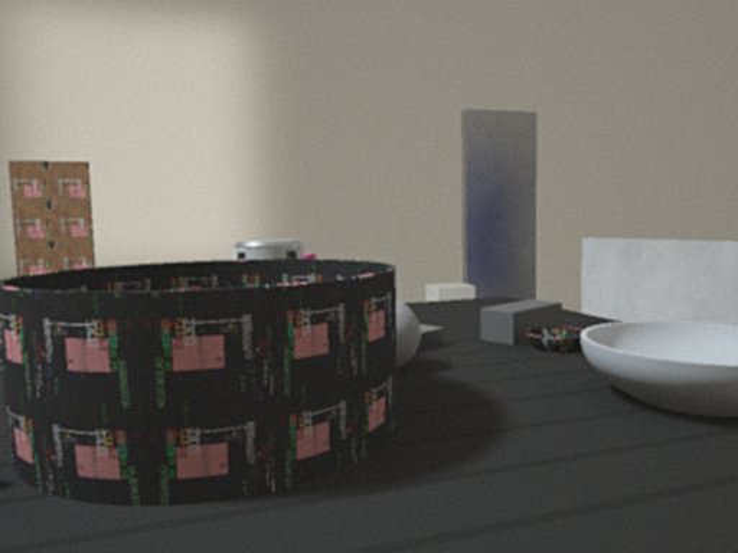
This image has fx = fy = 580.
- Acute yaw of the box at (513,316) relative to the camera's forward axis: 49 deg
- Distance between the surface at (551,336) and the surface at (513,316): 52 millimeters
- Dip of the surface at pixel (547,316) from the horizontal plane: 90 deg
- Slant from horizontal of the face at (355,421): 88 deg
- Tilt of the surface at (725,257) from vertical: 0 deg
